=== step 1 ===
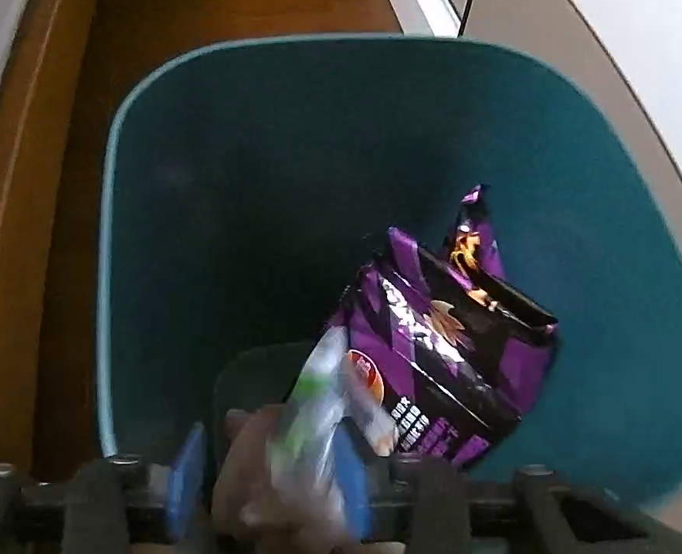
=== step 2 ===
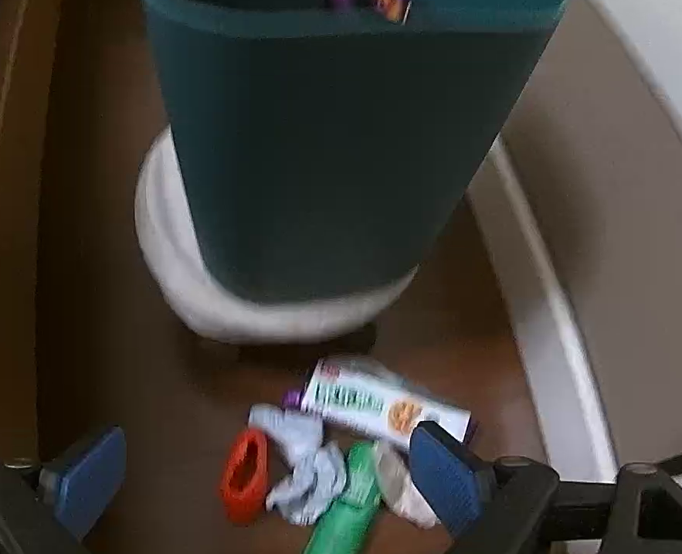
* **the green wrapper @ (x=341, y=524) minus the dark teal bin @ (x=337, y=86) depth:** 27.6 centimetres
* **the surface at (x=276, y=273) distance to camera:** 41.8 centimetres
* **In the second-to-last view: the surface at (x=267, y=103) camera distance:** 26.7 centimetres
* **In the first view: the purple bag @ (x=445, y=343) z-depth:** 29.5 centimetres
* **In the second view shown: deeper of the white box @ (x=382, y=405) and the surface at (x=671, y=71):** the white box @ (x=382, y=405)
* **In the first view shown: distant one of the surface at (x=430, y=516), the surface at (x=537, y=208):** the surface at (x=537, y=208)
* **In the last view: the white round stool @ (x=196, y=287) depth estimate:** 45.8 centimetres
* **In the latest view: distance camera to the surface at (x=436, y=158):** 32.8 centimetres
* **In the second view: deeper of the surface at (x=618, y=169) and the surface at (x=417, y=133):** the surface at (x=618, y=169)
